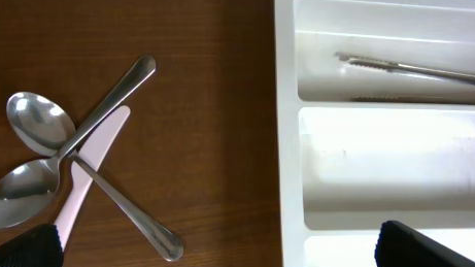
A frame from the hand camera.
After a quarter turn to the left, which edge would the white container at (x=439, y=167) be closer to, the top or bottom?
top

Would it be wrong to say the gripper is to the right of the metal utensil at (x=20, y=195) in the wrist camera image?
no

